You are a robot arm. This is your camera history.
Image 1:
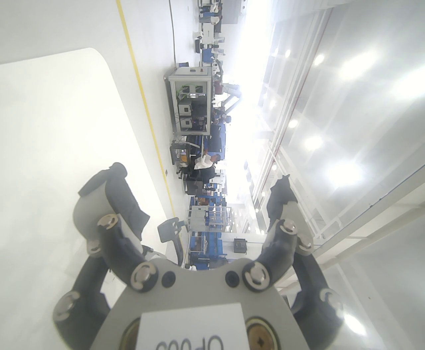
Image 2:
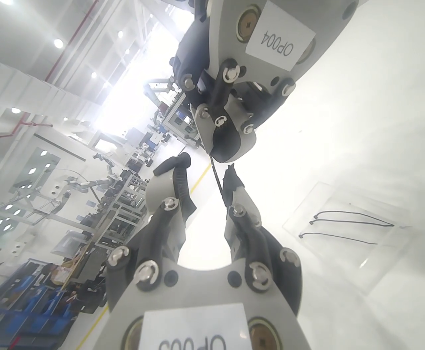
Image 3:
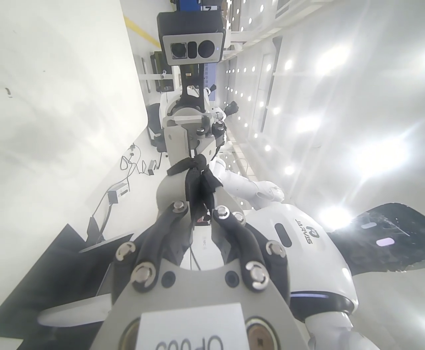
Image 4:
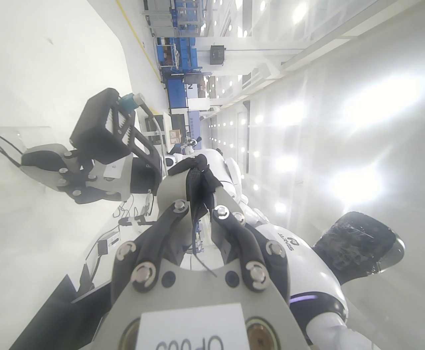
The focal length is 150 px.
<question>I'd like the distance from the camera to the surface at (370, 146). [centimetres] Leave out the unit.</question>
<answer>303</answer>
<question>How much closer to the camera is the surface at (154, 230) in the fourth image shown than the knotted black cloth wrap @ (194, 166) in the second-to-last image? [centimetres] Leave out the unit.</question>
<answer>5</answer>
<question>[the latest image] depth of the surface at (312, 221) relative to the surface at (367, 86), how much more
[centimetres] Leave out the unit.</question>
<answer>95</answer>
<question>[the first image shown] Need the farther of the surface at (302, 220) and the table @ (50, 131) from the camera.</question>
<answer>table @ (50, 131)</answer>
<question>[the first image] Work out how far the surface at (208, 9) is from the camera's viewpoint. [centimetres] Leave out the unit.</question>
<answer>534</answer>
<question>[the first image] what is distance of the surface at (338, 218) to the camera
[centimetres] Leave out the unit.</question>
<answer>299</answer>
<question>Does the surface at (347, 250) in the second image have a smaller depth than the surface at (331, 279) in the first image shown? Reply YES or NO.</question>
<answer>YES.</answer>
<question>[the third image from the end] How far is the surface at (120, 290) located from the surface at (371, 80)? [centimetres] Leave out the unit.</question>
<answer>50</answer>
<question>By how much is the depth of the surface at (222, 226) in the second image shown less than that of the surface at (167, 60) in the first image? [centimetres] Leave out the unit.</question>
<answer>233</answer>
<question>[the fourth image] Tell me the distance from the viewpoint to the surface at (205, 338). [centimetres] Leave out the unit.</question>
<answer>5</answer>
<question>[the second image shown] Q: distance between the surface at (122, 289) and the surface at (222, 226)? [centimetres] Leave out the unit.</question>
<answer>36</answer>
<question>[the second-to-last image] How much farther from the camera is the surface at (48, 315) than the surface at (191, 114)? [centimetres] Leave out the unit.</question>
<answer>26</answer>
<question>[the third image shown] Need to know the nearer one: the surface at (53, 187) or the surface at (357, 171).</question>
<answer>surface at (53, 187)</answer>
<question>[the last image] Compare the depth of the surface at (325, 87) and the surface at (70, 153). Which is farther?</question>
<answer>surface at (325, 87)</answer>
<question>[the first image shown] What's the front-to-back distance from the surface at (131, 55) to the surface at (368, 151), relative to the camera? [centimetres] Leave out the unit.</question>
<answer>106</answer>
